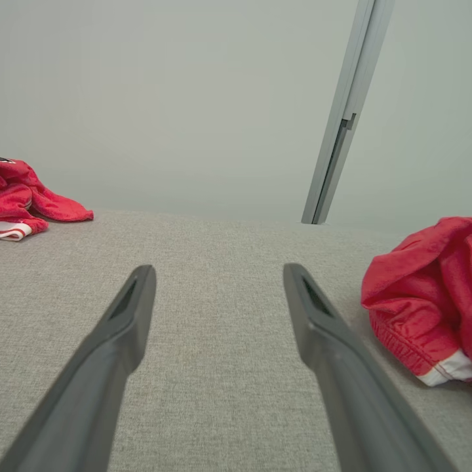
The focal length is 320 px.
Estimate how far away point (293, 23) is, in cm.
57.7
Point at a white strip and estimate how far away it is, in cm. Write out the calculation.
Position in the image: (455, 368)
Edge pixels: (434, 385), (471, 361)
Span in the image = √((471 - 434)² + (385 - 361)²) = 44 px
Actual span ≈ 3.0 cm
Depth = focal length × actual span / span in the image = 320 × 3.0 / 44 = 21.8 cm
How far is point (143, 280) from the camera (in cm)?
9.3
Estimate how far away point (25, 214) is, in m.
0.346
